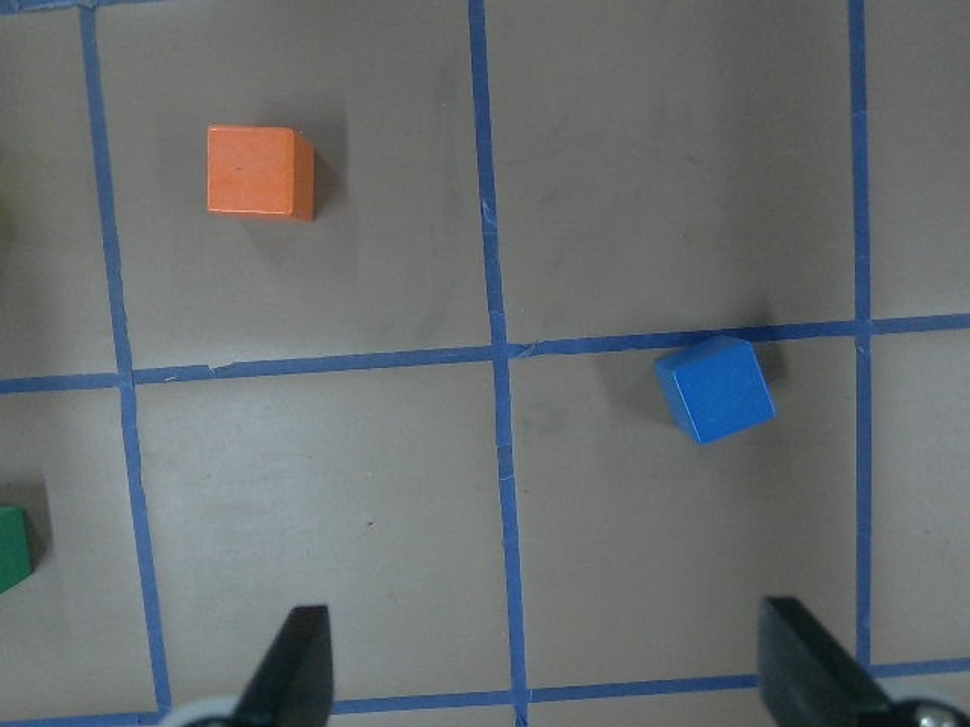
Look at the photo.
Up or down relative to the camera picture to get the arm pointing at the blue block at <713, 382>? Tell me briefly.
In the picture, up.
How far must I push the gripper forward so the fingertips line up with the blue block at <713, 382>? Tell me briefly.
0.254m more.
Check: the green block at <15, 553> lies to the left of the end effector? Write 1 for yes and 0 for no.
1
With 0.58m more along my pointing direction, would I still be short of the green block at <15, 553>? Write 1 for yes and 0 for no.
0
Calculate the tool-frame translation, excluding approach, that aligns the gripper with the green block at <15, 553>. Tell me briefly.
The gripper should go 0.322m to the left and 0.099m down.
